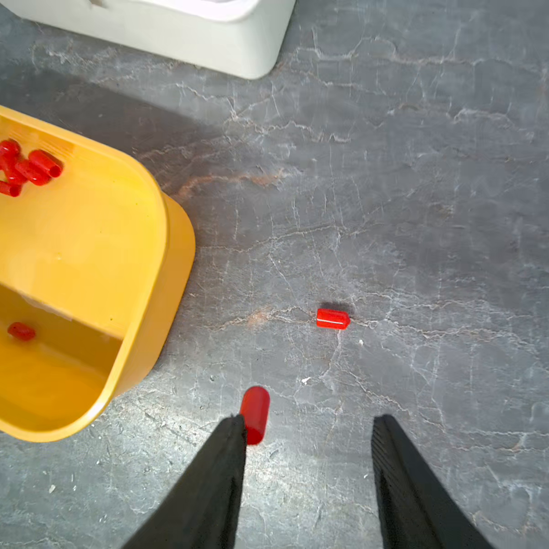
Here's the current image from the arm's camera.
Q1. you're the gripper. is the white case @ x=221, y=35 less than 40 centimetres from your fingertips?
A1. yes

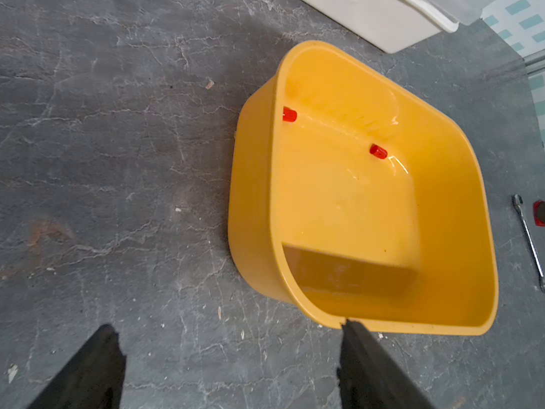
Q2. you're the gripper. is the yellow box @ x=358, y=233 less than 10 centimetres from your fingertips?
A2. no

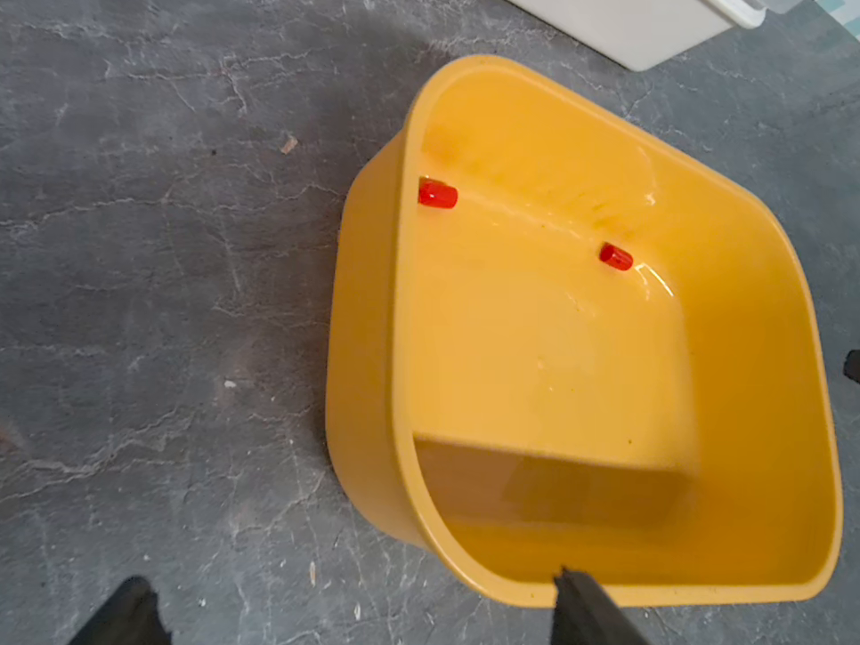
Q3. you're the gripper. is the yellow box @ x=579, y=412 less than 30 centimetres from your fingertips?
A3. yes

